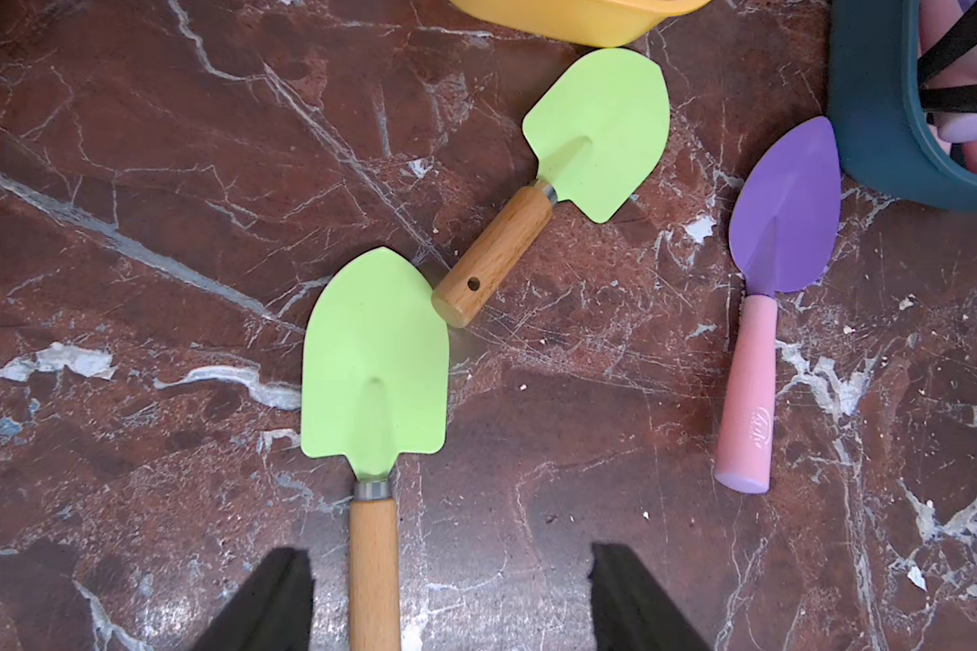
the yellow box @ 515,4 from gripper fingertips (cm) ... 24.7
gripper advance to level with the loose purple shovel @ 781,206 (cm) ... 24.8
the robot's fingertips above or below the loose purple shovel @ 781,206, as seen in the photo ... below
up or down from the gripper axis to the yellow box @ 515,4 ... up
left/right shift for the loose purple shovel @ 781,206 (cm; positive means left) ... -20.3
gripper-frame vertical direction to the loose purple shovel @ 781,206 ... down
